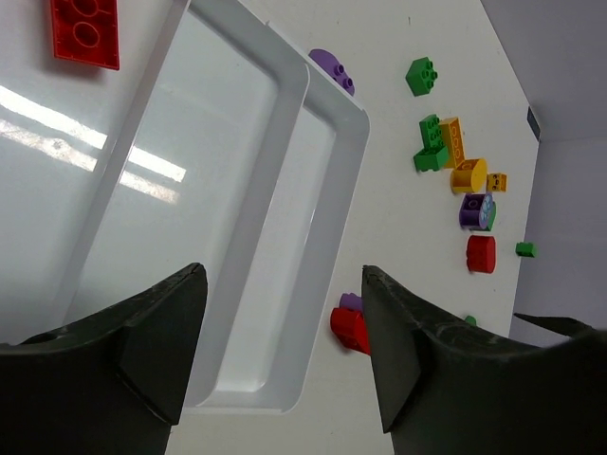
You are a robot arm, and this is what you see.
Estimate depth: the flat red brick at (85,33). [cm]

approx. 20 centimetres

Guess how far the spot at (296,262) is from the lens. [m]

approx. 0.35 metres

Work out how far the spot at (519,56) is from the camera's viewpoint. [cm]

approx. 68 centimetres

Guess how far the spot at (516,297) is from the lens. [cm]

approx. 85 centimetres

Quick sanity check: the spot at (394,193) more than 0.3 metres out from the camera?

yes

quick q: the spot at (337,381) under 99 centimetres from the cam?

yes

